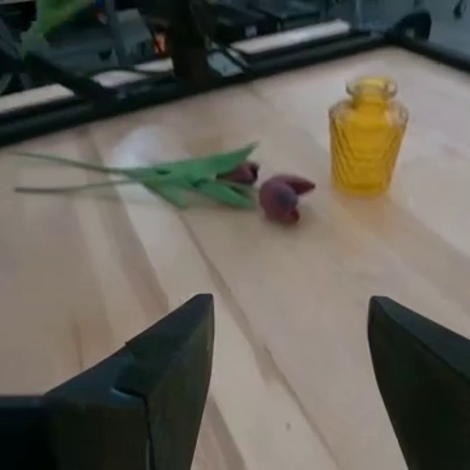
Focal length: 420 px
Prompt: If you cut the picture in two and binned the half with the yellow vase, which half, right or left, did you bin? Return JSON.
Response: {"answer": "right"}

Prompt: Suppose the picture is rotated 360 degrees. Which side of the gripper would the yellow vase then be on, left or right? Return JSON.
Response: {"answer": "right"}

